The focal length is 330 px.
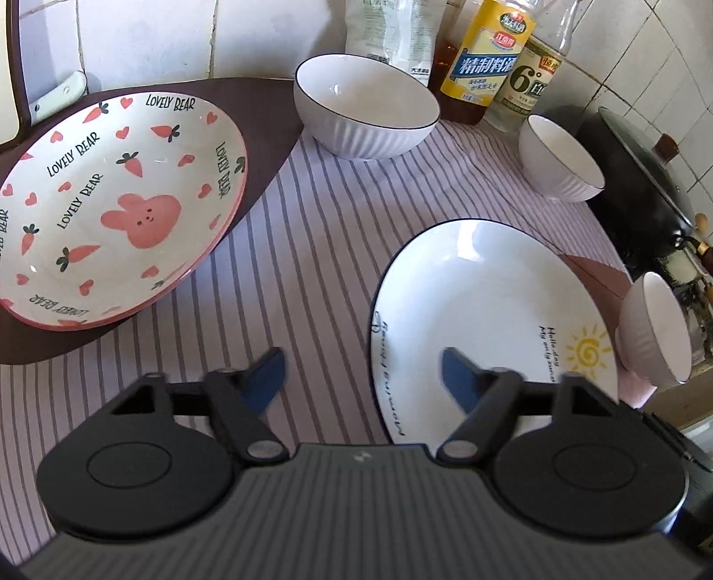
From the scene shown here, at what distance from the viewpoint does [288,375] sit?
156mm

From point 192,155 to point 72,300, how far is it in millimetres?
124

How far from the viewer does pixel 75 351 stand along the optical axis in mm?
123

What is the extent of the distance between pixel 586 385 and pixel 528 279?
6.59 inches

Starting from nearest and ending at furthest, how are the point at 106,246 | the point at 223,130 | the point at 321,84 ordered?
the point at 106,246
the point at 223,130
the point at 321,84

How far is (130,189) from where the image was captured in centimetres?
17.8

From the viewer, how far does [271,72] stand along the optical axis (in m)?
0.269

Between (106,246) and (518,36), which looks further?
(518,36)

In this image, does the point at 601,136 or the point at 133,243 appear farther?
the point at 601,136

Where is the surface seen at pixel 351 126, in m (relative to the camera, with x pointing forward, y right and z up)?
(0.206, -0.005, 0.102)

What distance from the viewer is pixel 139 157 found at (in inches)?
7.42

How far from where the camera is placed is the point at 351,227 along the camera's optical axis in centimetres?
21.3

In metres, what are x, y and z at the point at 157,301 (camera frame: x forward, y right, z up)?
(0.152, -0.105, -0.010)

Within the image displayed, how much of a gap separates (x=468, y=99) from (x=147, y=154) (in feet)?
1.005

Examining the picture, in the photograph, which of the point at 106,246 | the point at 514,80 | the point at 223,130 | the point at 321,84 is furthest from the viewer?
the point at 514,80

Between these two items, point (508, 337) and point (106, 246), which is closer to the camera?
point (106, 246)

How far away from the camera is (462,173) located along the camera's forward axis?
0.285 m

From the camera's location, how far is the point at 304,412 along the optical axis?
14.9 cm

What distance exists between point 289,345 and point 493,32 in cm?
30.5

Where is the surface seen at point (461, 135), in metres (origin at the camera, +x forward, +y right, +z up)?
(0.323, 0.109, 0.154)

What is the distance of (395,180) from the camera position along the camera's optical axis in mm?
250

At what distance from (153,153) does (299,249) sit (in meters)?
0.131

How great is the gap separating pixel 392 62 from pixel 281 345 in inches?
10.00
